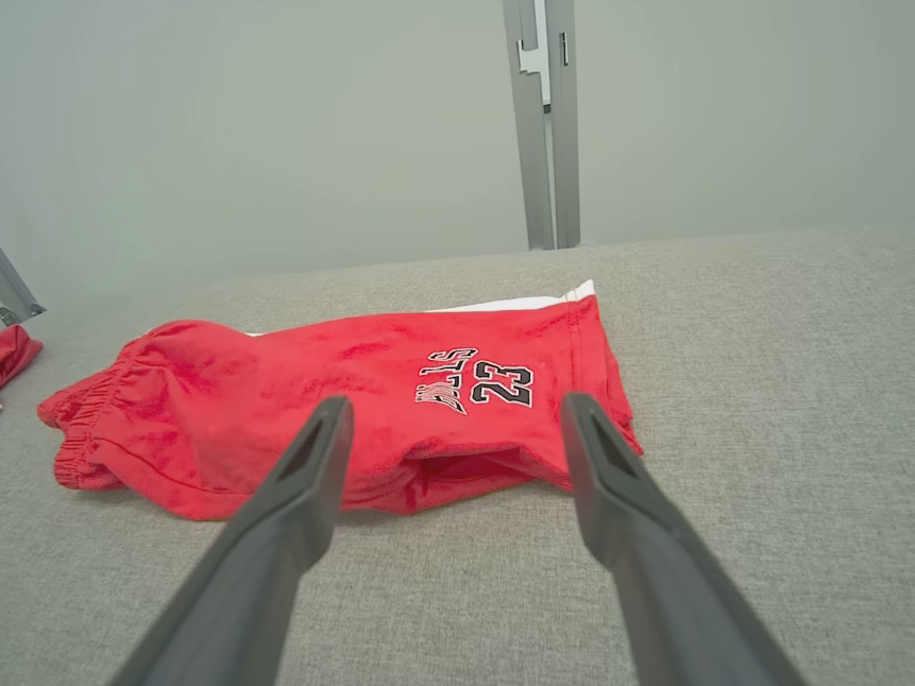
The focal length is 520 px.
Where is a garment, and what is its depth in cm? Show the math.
Location: (181, 422)
Opposite edges: (65, 438), (621, 386)
Apparent size = sqrt((621 - 65)^2 + (438 - 386)^2) = 558 px
Physical size ≈ 29.9 cm
Depth = focal length * physical size / apparent size = 520 * 29.9 / 558 = 27.9 cm
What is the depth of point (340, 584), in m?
0.218
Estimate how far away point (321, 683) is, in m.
0.191
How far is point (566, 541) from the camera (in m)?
0.213
